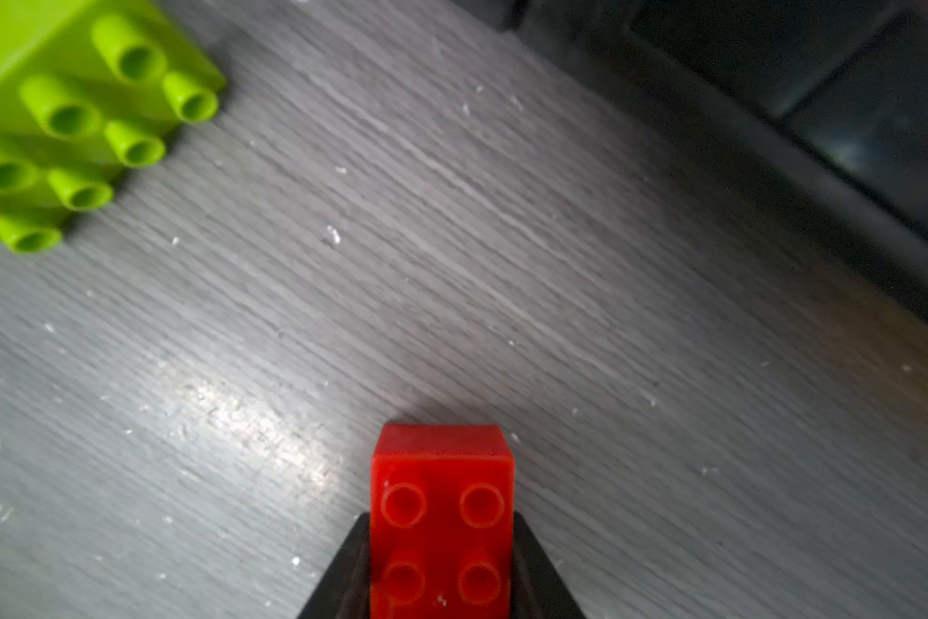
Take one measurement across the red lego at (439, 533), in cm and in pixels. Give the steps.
True span: about 3.0 cm
Endpoints: (370, 533), (511, 535)
Span in pixels = sqrt((511 - 370)^2 + (535 - 533)^2) = 141 px
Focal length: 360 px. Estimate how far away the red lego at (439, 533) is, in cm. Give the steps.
Depth = focal length * true span / span in pixels = 360 * 3.0 / 141 = 7.7 cm
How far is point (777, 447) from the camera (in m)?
0.096
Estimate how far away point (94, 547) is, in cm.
9.7
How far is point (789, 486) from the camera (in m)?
0.097
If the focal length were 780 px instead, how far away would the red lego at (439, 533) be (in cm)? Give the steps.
Depth = focal length * true span / span in pixels = 780 * 3.0 / 141 = 16.6 cm
